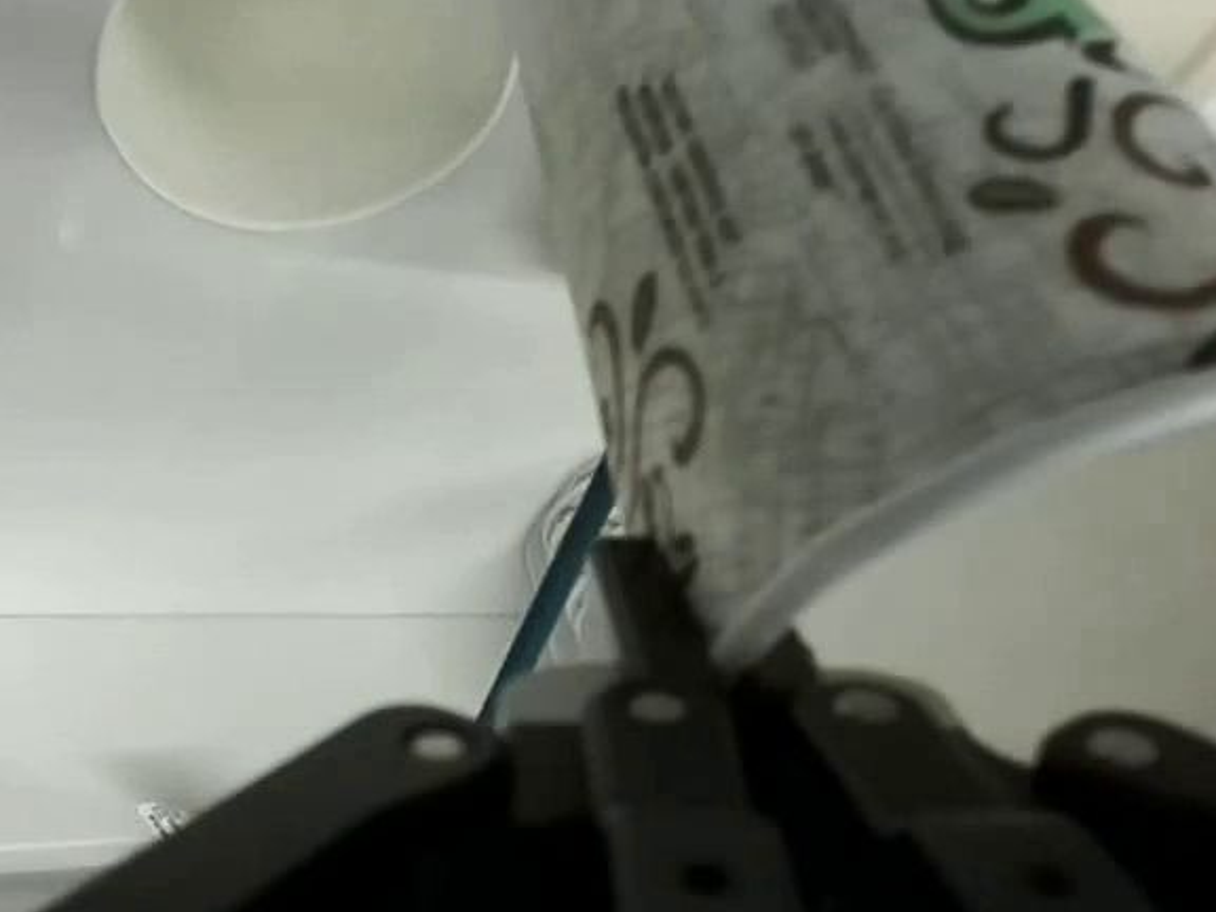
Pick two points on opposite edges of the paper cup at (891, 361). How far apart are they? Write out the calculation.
True span ~ 6.5 cm
Endpoints: (687, 581), (1153, 81)
Apparent span = sqrt((1153 - 687)**2 + (581 - 81)**2) = 683 px
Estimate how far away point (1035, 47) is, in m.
0.151
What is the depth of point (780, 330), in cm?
14.5
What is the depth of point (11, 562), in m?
0.602
